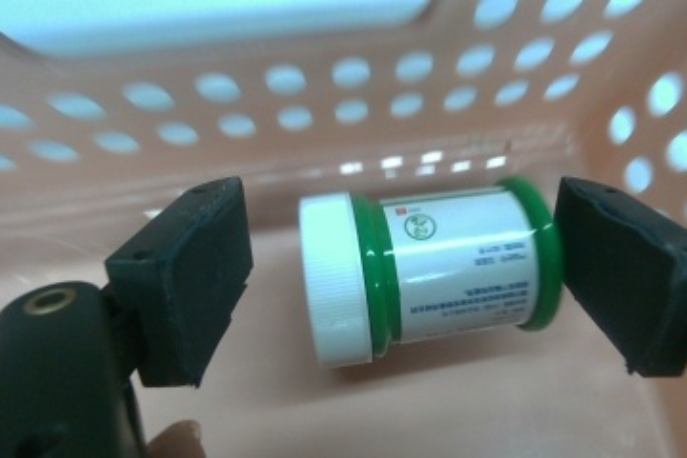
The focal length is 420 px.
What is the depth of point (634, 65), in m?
0.10
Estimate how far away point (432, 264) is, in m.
0.09
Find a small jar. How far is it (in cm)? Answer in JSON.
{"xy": [432, 266], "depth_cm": 9.0}
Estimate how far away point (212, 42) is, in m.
0.08
